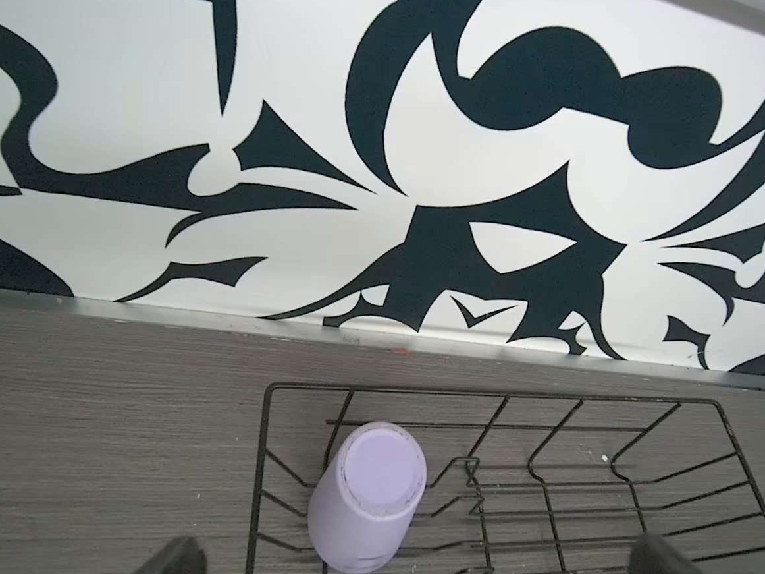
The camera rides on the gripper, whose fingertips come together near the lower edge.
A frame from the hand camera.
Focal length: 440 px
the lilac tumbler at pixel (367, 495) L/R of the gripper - Left.
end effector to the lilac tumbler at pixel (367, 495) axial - 0.131 meters.
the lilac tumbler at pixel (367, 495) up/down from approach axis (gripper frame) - Down 0.126 meters.
